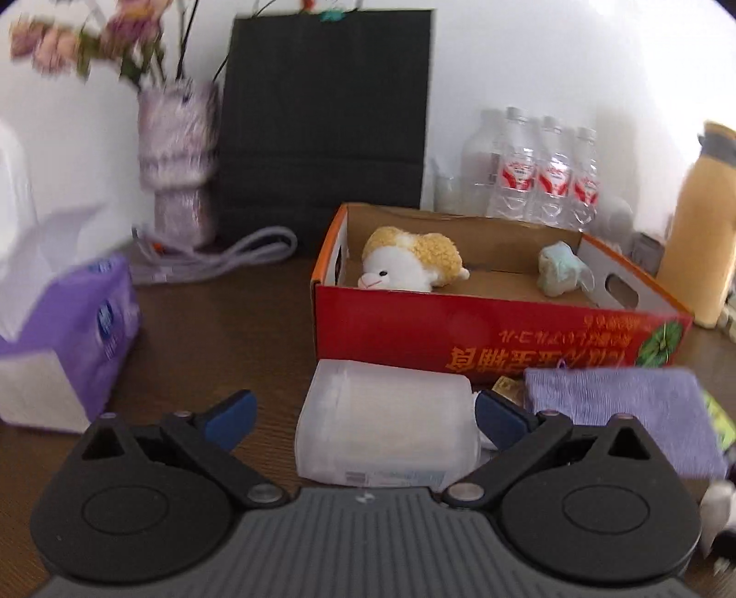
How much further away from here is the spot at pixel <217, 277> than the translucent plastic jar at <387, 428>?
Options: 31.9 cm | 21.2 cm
21.2 cm
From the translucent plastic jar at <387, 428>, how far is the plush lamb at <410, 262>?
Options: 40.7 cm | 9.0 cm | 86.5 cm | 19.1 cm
19.1 cm
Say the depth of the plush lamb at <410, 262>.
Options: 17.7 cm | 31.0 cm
31.0 cm
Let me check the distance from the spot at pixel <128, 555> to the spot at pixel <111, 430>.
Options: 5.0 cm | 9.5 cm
5.0 cm
